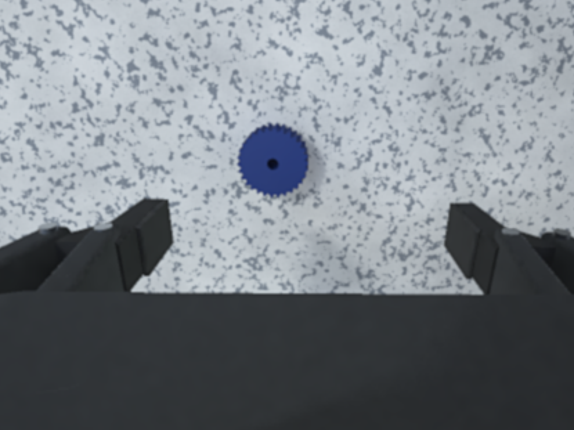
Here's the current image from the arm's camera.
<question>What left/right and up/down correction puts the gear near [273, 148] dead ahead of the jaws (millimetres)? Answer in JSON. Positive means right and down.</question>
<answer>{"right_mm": -21, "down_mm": -8}</answer>
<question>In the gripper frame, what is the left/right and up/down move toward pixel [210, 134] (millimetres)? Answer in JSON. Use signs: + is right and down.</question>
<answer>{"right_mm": -60, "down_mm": -12}</answer>
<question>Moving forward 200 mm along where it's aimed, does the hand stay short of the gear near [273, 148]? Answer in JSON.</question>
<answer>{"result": false}</answer>
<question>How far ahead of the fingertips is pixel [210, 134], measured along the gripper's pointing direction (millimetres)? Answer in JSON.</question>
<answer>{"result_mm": 105}</answer>
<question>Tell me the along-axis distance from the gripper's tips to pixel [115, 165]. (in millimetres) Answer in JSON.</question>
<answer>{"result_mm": 104}</answer>
